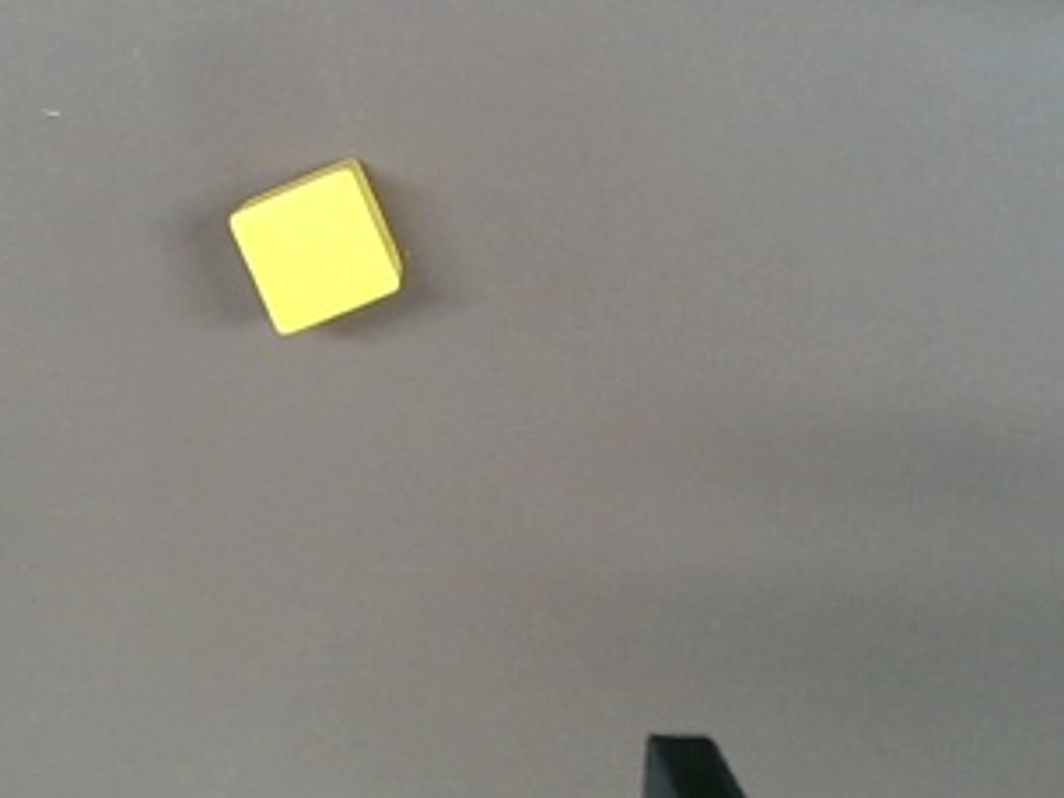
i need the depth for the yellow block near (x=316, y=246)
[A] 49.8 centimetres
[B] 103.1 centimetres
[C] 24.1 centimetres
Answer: A
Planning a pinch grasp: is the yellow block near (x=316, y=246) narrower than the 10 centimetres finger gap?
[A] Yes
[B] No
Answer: A
